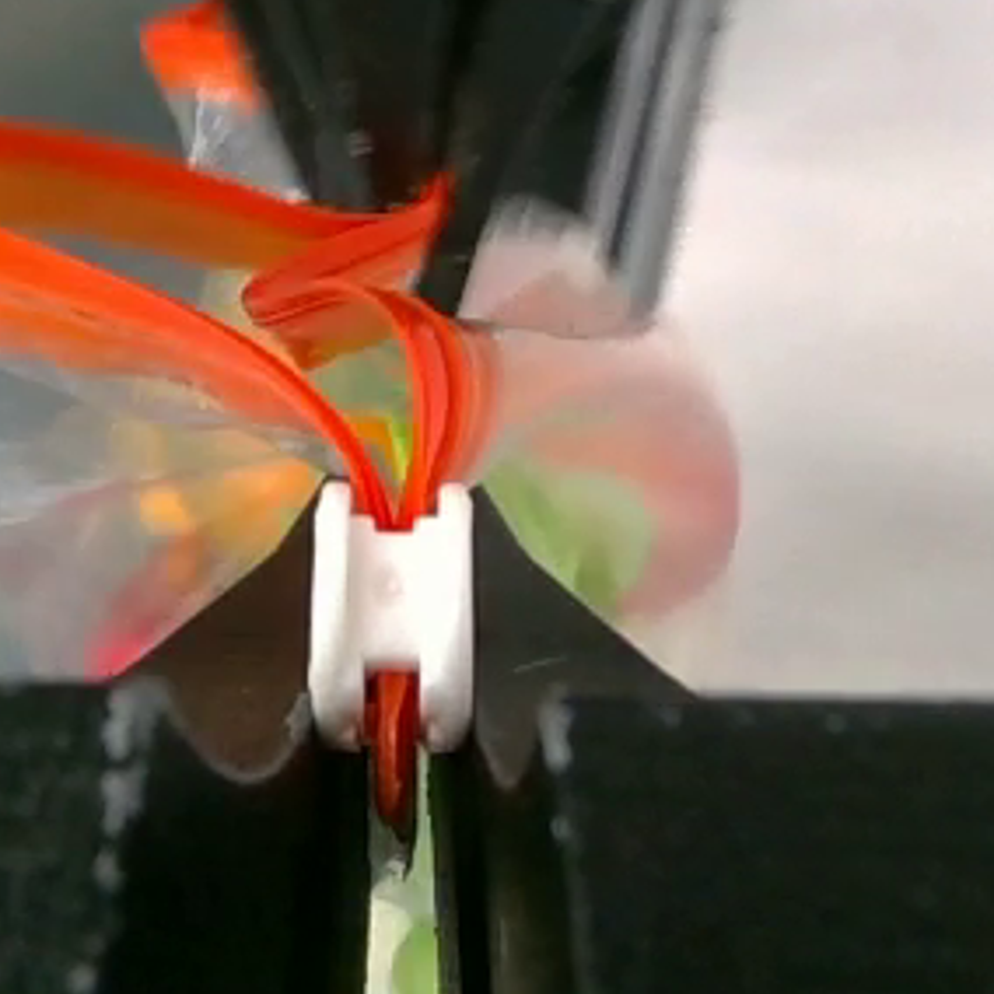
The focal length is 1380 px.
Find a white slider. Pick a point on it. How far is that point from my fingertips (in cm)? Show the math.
Where the fingertips would meet: pixel (397, 476), depth ≈ 14.9 cm
White slider: pixel (386, 589), depth ≈ 10.2 cm
Forward = object depth − fingertip depth = 10.2 − 14.9 = -4.7 cm
Right of the fingertips ≈ 0.0 cm
Down from the fingertips ≈ 0.3 cm
Straight-line distance = √(forward² + right² + down²) = √((-4.7)² + 0.0² + 0.3²) = 4.7 cm
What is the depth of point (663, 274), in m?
0.513
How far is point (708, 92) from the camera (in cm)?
53.4
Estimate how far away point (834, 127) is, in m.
0.515
